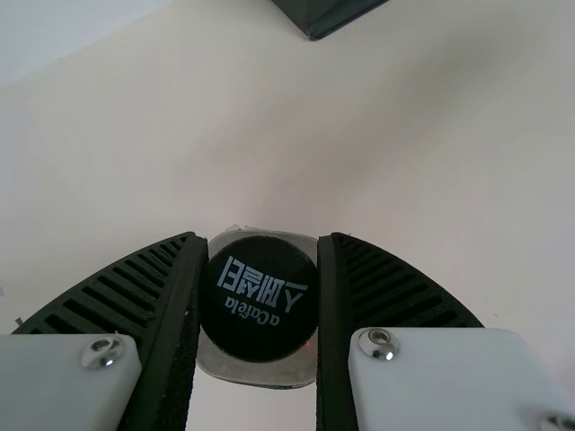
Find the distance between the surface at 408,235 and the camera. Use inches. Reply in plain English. The camera is separated from the surface at 408,235 by 11.7 inches.
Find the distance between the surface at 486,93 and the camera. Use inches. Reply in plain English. The camera is separated from the surface at 486,93 by 13.8 inches.
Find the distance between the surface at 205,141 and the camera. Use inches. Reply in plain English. The camera is separated from the surface at 205,141 by 12.8 inches.
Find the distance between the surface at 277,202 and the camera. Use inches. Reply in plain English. The camera is separated from the surface at 277,202 by 12.0 inches.
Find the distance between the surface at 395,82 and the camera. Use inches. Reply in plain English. The camera is separated from the surface at 395,82 by 13.9 inches.
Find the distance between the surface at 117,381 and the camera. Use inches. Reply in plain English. The camera is separated from the surface at 117,381 by 2.4 inches.
